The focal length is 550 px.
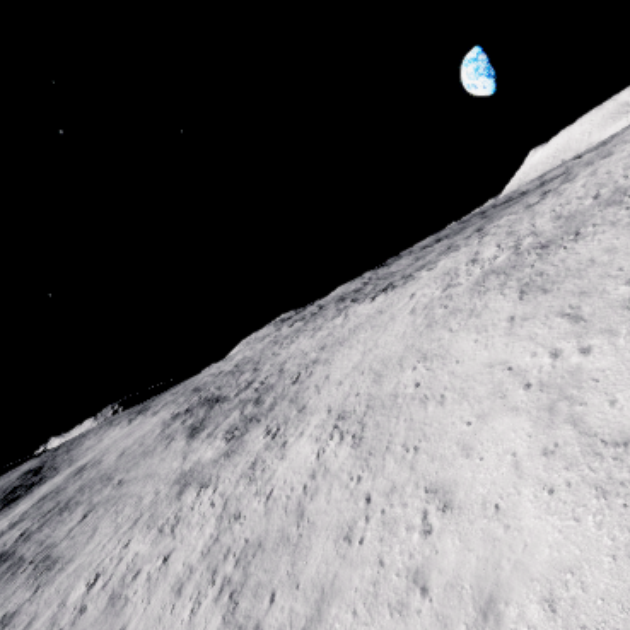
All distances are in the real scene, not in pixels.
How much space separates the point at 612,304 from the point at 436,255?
40426mm

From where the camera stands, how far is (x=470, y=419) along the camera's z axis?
13546mm

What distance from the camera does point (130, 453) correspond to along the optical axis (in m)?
47.6

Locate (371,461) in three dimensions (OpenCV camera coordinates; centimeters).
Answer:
(145, 382, 1568)

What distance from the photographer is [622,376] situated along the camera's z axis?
10.5 meters

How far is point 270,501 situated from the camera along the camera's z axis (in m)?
18.5

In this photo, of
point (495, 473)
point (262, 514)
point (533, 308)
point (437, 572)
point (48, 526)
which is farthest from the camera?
point (48, 526)

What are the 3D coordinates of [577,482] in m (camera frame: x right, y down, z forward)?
(4.03, 2.49, 9.32)

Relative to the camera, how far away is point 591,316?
13118 mm

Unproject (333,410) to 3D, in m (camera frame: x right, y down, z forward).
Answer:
(0.64, 3.53, 22.13)

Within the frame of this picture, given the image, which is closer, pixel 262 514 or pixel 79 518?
pixel 262 514

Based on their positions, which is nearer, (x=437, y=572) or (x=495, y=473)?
(x=437, y=572)

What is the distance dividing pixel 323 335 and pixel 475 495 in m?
34.3

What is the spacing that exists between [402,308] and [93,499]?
2445 centimetres

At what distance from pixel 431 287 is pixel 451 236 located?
4610 cm

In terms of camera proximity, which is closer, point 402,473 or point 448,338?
point 402,473

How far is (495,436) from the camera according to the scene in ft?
39.9

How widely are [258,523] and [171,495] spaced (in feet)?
35.9

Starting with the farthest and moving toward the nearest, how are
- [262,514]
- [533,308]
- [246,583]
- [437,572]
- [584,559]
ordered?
[262,514] → [533,308] → [246,583] → [437,572] → [584,559]

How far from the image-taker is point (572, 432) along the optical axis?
1035 centimetres

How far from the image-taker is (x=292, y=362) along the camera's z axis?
40976 millimetres

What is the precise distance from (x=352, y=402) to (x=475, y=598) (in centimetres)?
1246

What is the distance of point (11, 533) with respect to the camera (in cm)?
4405
